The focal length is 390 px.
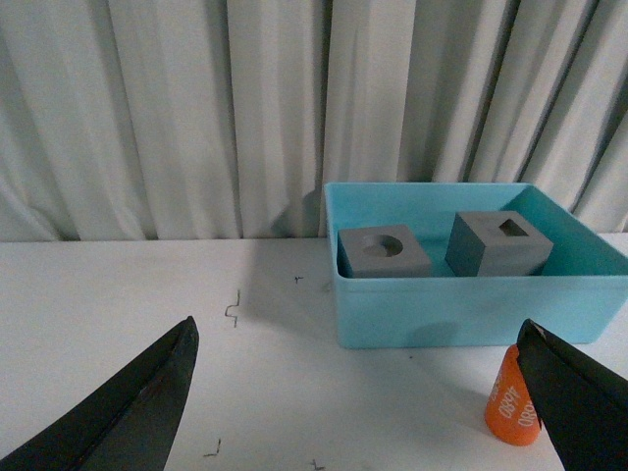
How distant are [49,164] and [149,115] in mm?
168

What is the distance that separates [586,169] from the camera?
58.6cm

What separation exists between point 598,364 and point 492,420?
0.315 metres

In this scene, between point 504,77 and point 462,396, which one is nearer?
point 462,396

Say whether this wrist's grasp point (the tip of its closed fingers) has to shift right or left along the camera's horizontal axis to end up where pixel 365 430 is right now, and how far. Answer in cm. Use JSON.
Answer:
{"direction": "right", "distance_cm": 3.9}

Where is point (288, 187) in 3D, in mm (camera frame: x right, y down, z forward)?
(-37, -79, 583)

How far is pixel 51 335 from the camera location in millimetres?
454

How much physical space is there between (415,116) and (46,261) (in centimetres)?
57.8

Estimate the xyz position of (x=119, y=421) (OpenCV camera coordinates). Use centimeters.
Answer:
(-3.4, 3.1, 6.7)

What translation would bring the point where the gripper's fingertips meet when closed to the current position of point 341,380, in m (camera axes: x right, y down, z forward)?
(0.020, 0.122, 0.302)

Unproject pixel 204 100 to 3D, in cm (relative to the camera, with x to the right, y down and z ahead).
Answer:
(-14.2, -18.3, 50.7)

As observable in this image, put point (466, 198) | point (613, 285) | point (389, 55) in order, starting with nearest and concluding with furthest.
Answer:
point (613, 285) < point (389, 55) < point (466, 198)

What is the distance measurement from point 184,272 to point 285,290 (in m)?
0.150

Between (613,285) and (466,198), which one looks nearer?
(613,285)

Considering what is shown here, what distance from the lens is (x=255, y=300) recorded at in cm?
50.7

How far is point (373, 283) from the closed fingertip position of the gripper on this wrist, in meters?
0.277

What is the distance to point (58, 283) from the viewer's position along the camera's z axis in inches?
20.97

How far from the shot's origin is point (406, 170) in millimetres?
589

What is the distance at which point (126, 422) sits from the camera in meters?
0.069

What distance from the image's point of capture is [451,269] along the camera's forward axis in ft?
1.827

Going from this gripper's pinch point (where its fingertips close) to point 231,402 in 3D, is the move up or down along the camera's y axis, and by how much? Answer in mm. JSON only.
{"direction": "down", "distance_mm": 135}

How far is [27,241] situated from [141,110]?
1.019 ft

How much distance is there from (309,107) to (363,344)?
12.15 inches

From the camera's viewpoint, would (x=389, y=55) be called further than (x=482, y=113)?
No

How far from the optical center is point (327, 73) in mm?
501

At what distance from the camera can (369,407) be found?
37.6cm

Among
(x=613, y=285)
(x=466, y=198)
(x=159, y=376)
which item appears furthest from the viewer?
(x=466, y=198)
